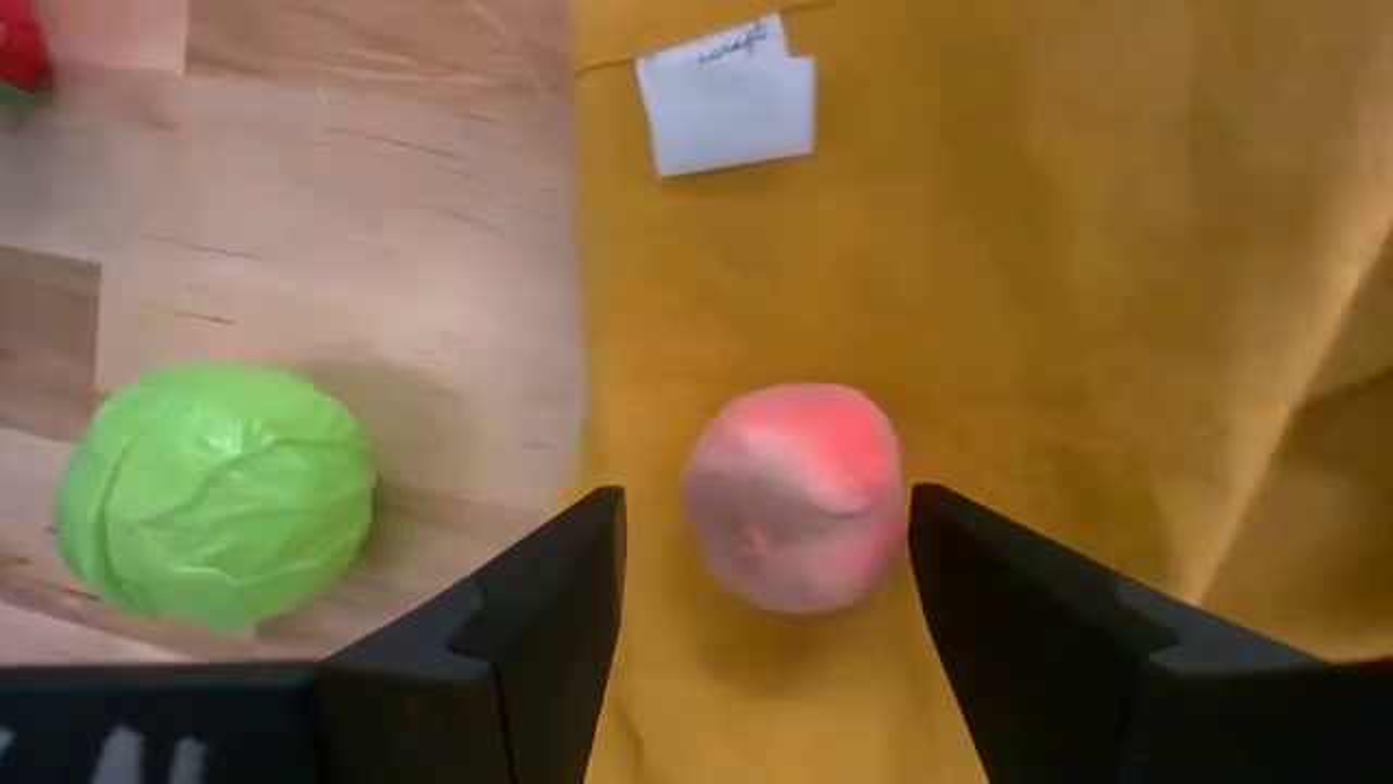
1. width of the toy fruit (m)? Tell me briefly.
0.031 m wide.
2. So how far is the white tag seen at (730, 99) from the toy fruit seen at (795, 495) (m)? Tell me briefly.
About 0.062 m, straight-line.
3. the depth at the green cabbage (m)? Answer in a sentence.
I'd say 0.113 m.
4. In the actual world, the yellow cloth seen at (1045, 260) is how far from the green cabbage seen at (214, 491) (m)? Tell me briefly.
Best guess: 0.132 m.
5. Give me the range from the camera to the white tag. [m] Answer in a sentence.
The depth is 0.108 m.
